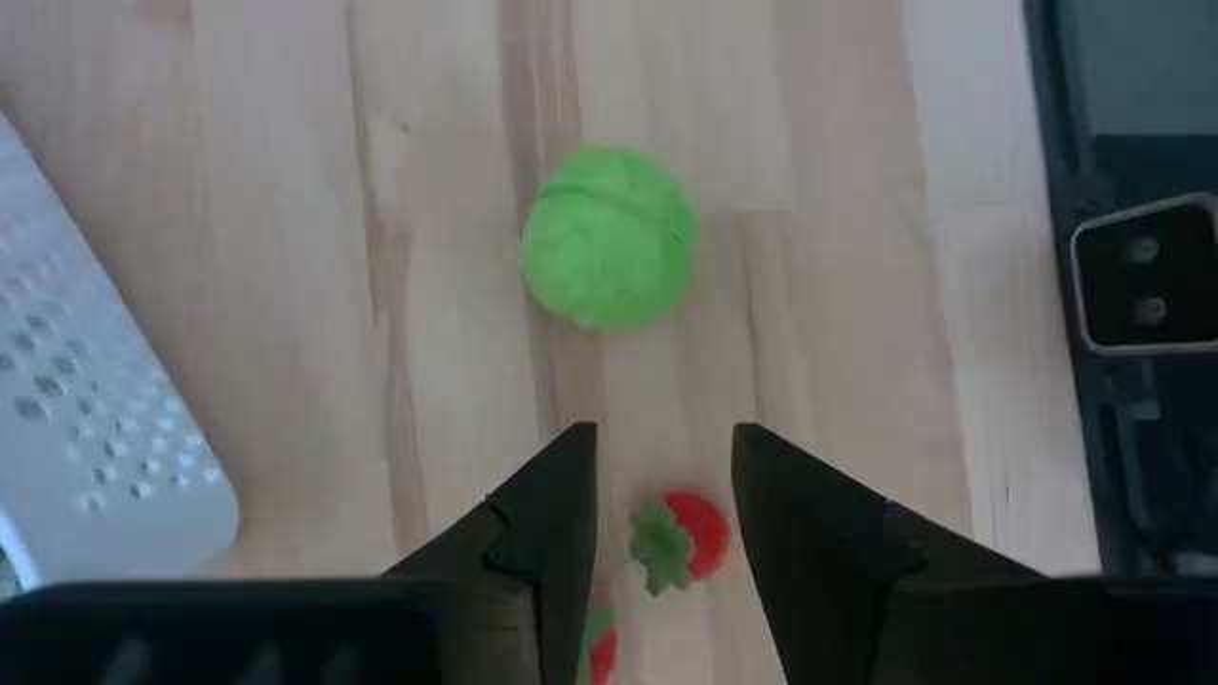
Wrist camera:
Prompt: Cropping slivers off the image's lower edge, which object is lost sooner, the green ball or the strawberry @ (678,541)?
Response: the strawberry

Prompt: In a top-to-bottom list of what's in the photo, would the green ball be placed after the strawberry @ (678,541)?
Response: no

